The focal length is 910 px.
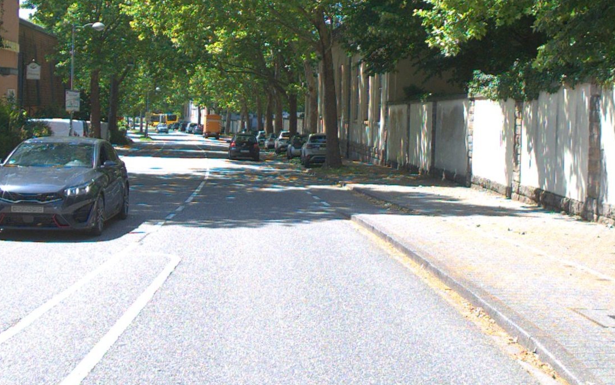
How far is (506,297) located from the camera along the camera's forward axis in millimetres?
8517

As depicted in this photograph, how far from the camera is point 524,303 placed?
8.12 meters

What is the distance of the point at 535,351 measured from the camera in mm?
6673

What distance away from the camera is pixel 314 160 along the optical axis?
42910 millimetres

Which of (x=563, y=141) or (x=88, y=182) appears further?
(x=563, y=141)

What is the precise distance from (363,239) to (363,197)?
30.9 ft

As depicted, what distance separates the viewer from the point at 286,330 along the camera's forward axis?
24.3 ft

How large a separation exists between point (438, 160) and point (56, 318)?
82.2 feet

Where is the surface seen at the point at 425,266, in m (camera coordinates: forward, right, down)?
(11.05, 1.41, 0.83)

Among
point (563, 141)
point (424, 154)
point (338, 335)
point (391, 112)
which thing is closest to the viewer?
point (338, 335)

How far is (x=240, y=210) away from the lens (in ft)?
61.7

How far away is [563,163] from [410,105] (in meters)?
19.5

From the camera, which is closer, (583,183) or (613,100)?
(613,100)

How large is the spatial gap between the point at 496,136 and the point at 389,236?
11.2 metres

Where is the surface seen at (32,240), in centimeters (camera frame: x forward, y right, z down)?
(1311, -398, 66)

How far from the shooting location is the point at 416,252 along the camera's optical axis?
11.7 m

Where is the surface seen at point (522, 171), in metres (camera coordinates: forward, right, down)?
(21.42, 4.98, -0.48)

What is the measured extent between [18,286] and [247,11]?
2826 centimetres

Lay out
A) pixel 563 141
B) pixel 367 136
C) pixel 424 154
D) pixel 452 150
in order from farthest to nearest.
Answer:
pixel 367 136, pixel 424 154, pixel 452 150, pixel 563 141

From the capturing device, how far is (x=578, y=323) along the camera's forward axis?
7281mm

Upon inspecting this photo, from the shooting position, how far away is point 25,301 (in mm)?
8355

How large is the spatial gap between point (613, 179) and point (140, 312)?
10133 mm

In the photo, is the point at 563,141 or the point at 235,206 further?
the point at 235,206
